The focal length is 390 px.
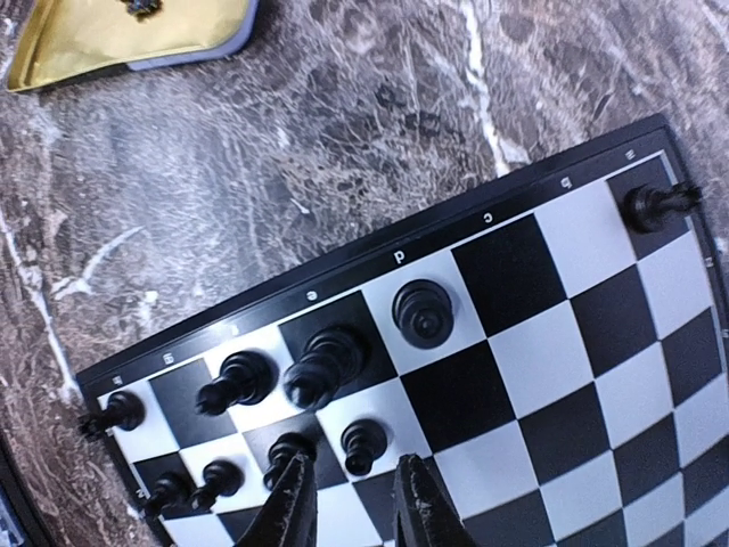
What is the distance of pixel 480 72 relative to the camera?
137 mm

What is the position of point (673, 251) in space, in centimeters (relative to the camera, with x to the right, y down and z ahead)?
(12.0, -0.9, 11.2)

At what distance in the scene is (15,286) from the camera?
170 mm

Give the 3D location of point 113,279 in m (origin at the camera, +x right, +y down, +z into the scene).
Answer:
(-0.112, 0.003, 0.159)

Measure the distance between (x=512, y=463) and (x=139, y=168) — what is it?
0.645ft

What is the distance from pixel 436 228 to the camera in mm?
124

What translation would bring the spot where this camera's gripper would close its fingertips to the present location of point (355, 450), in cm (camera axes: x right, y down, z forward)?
(0.0, 0.2, 1.9)

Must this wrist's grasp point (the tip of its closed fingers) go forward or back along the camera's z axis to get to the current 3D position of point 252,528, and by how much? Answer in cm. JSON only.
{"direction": "back", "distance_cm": 3.2}

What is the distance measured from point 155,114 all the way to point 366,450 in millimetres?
166

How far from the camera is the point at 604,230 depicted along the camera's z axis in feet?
0.381

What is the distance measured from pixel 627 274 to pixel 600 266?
0.039 feet

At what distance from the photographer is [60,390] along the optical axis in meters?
0.165

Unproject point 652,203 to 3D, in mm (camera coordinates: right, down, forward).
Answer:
(103, -24, 106)

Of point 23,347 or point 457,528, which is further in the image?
point 23,347

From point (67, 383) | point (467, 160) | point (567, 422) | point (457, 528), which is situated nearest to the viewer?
point (457, 528)

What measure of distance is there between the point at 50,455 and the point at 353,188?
0.762 ft

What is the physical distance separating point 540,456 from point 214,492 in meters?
0.118

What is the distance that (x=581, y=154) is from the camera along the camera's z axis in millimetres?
117

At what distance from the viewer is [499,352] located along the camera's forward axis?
121 mm

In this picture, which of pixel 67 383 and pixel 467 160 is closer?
pixel 467 160

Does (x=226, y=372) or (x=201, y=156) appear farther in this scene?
(x=201, y=156)

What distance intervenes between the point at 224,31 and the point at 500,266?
0.156m

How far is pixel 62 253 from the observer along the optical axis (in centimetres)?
16.4

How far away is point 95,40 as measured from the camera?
0.526 feet

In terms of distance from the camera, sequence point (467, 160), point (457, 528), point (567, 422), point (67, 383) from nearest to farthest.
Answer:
point (457, 528)
point (567, 422)
point (467, 160)
point (67, 383)

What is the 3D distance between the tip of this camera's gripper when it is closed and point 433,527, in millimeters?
36

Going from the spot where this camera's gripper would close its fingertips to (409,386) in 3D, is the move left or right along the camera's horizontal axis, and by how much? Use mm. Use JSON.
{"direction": "right", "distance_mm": 18}
